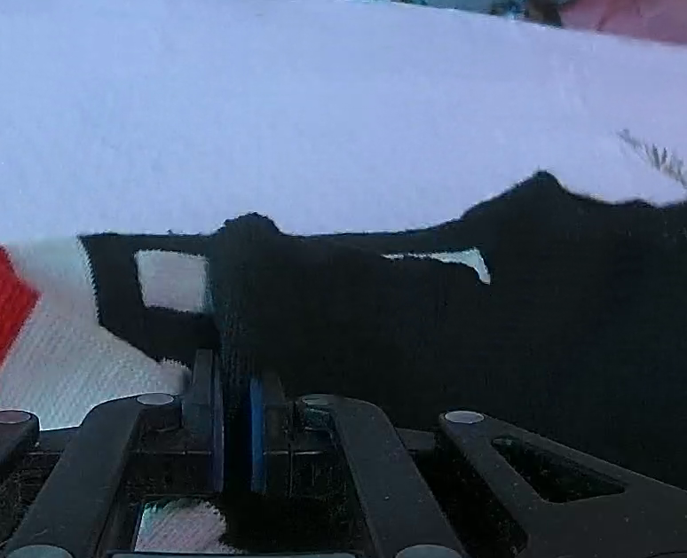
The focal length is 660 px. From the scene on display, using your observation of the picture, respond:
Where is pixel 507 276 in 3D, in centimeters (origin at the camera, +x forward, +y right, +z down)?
(20.1, 5.1, 0.0)

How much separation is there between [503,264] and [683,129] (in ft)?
0.624

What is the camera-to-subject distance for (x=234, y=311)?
0.157 metres

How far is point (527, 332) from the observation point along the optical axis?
187 millimetres

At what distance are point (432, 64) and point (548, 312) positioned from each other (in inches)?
6.30

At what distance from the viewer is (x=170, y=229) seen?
0.194 metres

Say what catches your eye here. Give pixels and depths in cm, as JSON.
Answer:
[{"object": "small black sweater", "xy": [546, 308], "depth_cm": 19.6}]

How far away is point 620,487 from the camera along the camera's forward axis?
7.8 centimetres

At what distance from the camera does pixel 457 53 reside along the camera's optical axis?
0.319 m

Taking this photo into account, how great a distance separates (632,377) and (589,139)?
0.137 meters

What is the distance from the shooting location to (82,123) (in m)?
0.222

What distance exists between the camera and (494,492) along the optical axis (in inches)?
3.09

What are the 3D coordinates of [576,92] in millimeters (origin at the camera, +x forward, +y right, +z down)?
(316, 122, -92)

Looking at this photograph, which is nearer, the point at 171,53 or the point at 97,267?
the point at 97,267

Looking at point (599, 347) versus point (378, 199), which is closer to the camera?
point (599, 347)

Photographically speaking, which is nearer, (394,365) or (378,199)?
(394,365)

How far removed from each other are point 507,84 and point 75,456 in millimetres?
278

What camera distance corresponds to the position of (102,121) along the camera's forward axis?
0.224 m
